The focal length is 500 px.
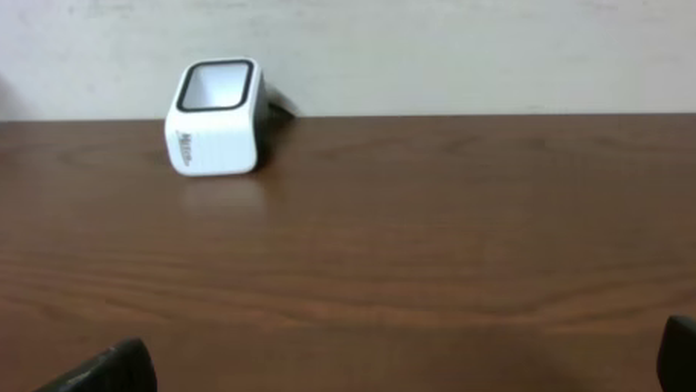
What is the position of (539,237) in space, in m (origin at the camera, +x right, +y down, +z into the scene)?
(0.155, 0.033, 0.387)

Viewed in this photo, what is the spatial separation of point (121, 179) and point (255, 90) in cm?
16.8

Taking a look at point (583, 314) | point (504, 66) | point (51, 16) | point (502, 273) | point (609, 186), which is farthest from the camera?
point (51, 16)

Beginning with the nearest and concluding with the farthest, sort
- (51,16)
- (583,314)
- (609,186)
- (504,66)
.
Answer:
1. (583,314)
2. (609,186)
3. (504,66)
4. (51,16)

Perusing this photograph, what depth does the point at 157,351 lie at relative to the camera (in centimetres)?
32.7

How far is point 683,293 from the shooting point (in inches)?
12.45

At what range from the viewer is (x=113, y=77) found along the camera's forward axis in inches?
25.77

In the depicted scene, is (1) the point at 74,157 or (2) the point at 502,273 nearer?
(2) the point at 502,273

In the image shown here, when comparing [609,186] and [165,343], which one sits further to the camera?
[609,186]

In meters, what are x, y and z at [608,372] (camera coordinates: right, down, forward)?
(0.150, 0.103, 0.272)

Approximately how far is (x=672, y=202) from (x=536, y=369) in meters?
0.235

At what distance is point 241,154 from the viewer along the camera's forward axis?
0.507 meters

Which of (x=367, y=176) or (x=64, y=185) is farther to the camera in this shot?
(x=64, y=185)

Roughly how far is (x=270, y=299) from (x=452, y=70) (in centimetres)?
36.0

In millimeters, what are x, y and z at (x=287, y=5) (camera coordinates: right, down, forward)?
(-67, -218, 571)

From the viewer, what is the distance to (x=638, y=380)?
0.266 meters

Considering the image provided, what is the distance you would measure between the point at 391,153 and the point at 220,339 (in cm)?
27.9

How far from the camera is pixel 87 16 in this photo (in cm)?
61.9

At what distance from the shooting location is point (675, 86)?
0.543 metres

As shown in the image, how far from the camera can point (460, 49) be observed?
22.15 inches

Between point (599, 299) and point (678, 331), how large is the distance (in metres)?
0.270

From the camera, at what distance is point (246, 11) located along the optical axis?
58.3cm

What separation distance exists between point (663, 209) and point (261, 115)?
1.333ft
